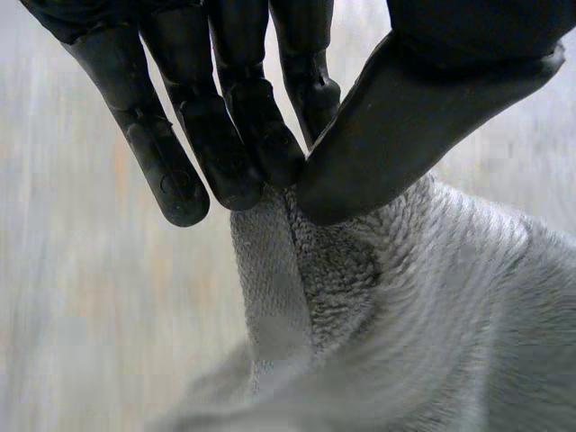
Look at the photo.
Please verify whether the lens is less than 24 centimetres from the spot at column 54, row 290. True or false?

false

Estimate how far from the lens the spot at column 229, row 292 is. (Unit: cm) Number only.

49.0

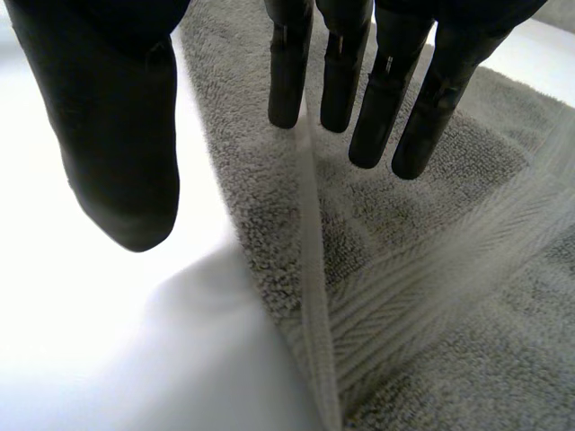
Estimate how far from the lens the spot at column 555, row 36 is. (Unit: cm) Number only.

54.0

